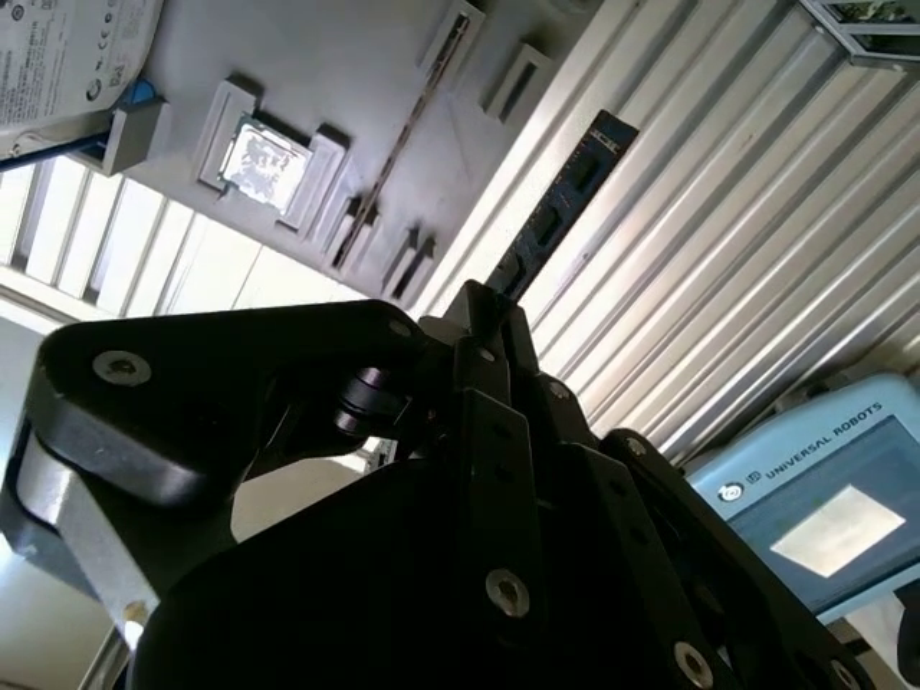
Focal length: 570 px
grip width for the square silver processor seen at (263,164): 3.8cm.
